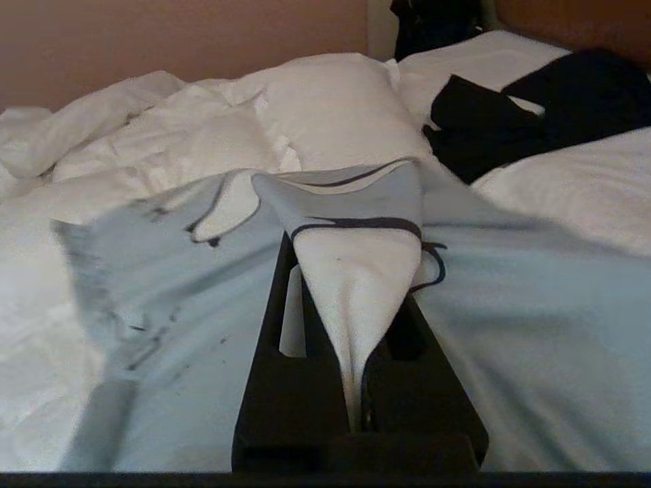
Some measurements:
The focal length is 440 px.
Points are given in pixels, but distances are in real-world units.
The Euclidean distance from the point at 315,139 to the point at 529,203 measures 41 centimetres.
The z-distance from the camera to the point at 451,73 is 128 centimetres.
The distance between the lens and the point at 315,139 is 89 centimetres.
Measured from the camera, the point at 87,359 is 74 centimetres away.
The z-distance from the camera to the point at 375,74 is 113 centimetres.
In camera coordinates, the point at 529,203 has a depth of 76 centimetres.
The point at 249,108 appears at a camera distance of 107 centimetres.
